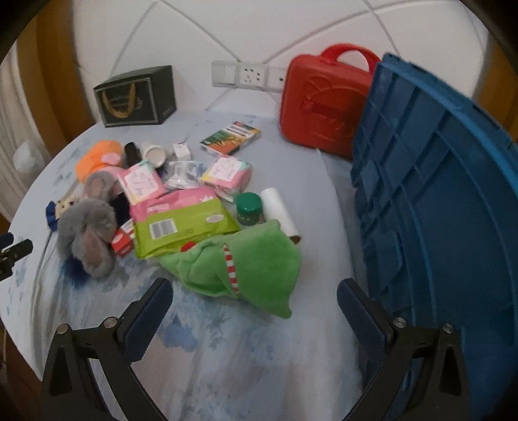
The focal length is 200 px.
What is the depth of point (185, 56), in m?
0.42
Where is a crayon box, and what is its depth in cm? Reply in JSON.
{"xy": [230, 136], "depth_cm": 45.6}
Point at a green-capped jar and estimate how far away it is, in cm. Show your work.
Pixel: (249, 207)
Edges: (236, 210), (262, 207)
Size in the image = sqrt((262 - 236)**2 + (210 - 207)**2) = 26 px
Actual size ~ 4.2 cm
Depth = focal length * actual size / size in the image = 200 * 4.2 / 26 = 32.3 cm
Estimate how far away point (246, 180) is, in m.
0.37
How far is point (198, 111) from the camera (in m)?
0.57
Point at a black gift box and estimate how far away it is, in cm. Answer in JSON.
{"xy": [136, 97], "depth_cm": 43.4}
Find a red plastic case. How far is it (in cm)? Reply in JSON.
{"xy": [320, 100], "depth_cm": 35.5}
